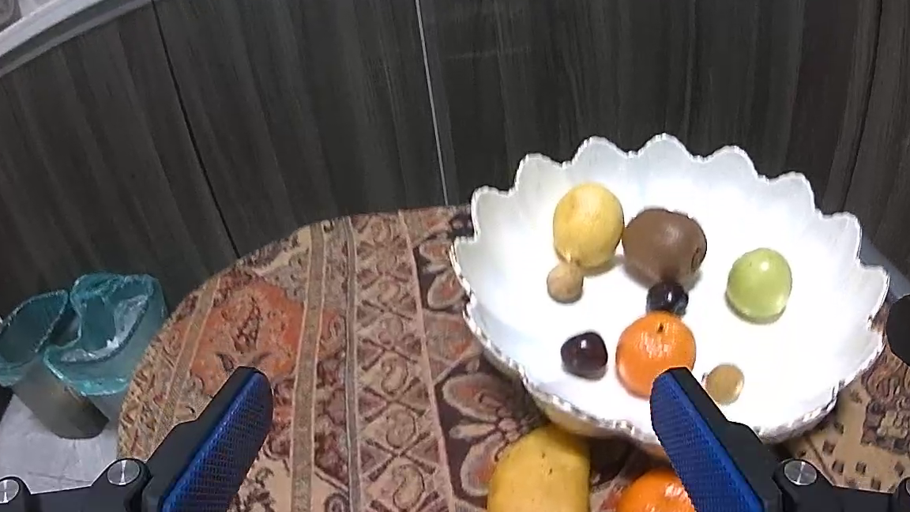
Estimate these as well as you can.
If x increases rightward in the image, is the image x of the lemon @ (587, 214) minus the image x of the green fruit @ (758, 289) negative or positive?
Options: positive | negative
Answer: negative
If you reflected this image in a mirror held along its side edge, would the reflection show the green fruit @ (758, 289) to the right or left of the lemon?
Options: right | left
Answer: left
